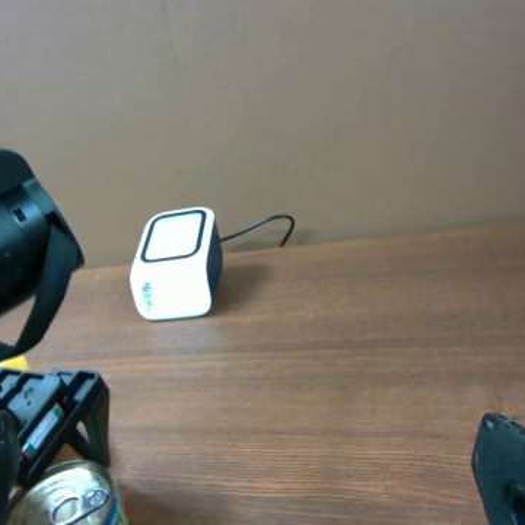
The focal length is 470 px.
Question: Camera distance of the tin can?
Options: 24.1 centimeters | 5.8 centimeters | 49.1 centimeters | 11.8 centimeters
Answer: 24.1 centimeters

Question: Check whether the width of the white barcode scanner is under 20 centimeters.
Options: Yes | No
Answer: Yes

